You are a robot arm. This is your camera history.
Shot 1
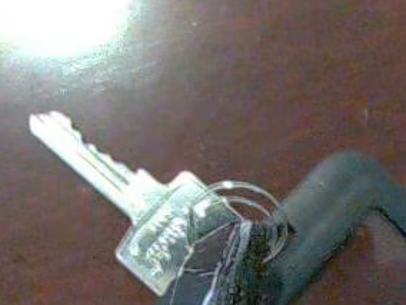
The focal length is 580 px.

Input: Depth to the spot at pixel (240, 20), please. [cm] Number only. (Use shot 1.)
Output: 12.4
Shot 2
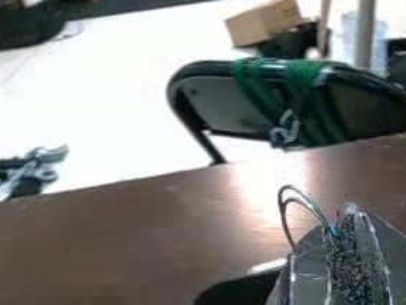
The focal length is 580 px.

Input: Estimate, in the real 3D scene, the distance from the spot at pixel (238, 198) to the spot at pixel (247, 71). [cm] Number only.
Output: 28.4
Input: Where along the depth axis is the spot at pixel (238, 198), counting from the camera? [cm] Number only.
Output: 56.4
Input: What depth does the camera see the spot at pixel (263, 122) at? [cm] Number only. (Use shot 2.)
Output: 84.8
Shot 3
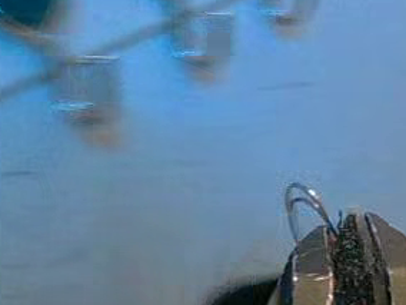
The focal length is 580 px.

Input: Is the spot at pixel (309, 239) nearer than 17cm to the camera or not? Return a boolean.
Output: True
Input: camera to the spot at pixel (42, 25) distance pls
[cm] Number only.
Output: 15.5
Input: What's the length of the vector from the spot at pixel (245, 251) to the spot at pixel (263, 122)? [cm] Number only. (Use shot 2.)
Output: 38.1
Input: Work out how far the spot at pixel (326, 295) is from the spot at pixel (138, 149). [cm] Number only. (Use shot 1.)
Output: 4.7
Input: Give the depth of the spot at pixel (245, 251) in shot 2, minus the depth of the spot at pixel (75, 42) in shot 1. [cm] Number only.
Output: 37.0
